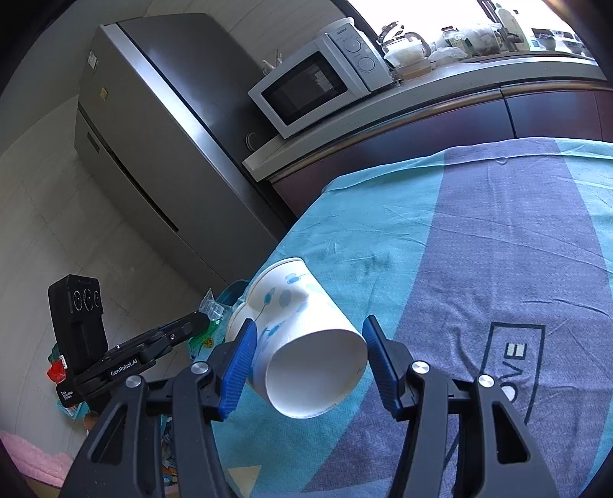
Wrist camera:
1. The paper cup at <302, 329> is how far from the camera? Measure in metres.
0.092 meters
2. Need the closer of the spot at pixel <204, 381> and the microwave at <322, 84> to the camera.
the spot at pixel <204, 381>
3. How far away does the spot at pixel <389, 448> sit from the point where this was shot? Measure in metres.
0.097 meters
4. So how far away from us is the spot at pixel <235, 129> in this picture? Measure in metres.
0.688 meters
5. the spot at pixel <168, 363> vs the spot at pixel <387, 441>, which is further away
the spot at pixel <168, 363>
6. From the camera, how far is the spot at pixel <300, 357>? Measure in metres.
0.092 meters
